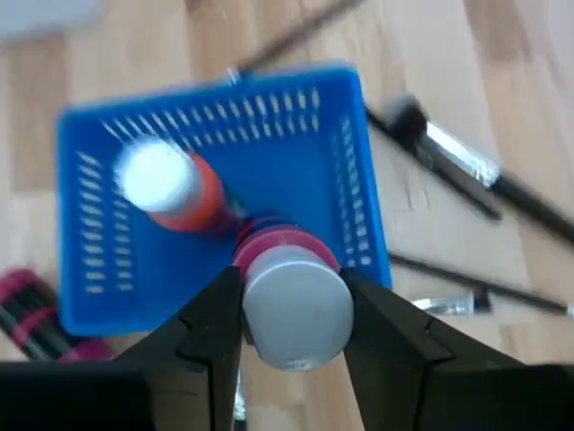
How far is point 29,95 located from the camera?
25.8 cm

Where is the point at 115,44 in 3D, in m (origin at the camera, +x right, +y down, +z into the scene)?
(-0.119, -0.118, 0.260)

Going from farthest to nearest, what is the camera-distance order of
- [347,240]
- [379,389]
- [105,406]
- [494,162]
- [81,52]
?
1. [81,52]
2. [494,162]
3. [347,240]
4. [379,389]
5. [105,406]

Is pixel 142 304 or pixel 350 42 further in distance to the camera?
pixel 350 42

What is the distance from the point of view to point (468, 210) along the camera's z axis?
0.231 meters

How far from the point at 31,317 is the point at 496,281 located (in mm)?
260

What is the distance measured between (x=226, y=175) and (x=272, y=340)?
0.543 feet

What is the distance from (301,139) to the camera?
241mm

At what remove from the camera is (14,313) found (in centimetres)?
20.3

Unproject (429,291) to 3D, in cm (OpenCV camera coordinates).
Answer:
(8.0, 4.3, 22.6)

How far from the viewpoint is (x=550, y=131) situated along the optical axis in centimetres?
23.5

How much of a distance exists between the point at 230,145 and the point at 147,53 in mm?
92

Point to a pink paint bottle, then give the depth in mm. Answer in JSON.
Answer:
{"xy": [285, 278], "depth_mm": 87}

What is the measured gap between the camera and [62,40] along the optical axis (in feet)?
0.863

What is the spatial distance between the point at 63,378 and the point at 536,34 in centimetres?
29.6

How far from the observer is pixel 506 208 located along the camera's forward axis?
0.230 m

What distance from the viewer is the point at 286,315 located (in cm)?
8.8

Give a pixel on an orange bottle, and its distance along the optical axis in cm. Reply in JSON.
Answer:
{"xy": [169, 188], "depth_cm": 13.7}

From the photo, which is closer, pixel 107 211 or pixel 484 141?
pixel 107 211
